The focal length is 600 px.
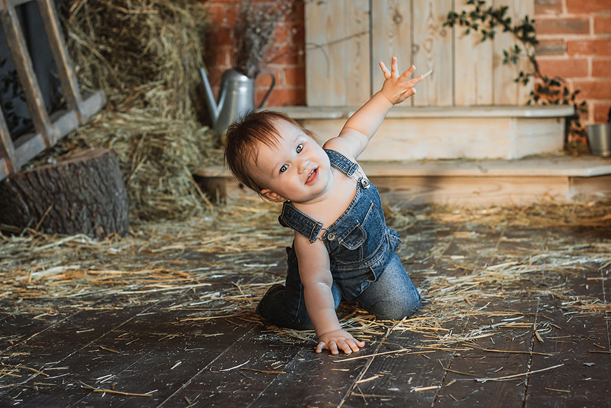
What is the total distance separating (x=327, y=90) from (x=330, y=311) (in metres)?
2.43

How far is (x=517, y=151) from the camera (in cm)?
346

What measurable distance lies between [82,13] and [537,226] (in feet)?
9.19

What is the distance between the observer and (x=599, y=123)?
11.9ft

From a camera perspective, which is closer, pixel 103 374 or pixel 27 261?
pixel 103 374

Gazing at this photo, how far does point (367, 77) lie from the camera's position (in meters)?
3.72

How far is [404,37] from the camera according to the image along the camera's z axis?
3.64 m

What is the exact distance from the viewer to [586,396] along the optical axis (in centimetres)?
122

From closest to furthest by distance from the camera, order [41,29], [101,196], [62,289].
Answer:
[62,289]
[101,196]
[41,29]

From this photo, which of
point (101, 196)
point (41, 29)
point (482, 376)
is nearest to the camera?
point (482, 376)

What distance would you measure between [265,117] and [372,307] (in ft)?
2.09

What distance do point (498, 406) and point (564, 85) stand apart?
9.65 ft

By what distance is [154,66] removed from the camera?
11.7 ft

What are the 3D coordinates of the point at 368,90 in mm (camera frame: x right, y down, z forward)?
(387, -702, 3729)

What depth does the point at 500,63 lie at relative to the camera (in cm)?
359

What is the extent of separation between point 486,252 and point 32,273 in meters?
1.79

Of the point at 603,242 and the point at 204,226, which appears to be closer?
the point at 603,242

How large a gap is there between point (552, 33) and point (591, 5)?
26 cm

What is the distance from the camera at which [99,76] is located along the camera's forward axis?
142 inches

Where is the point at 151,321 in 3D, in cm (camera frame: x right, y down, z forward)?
(-46, 35, 181)

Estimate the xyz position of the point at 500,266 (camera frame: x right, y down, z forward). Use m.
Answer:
(0.72, 0.23, 2.22)

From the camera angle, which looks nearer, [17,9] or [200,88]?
[17,9]

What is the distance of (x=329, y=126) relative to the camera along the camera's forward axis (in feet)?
11.6
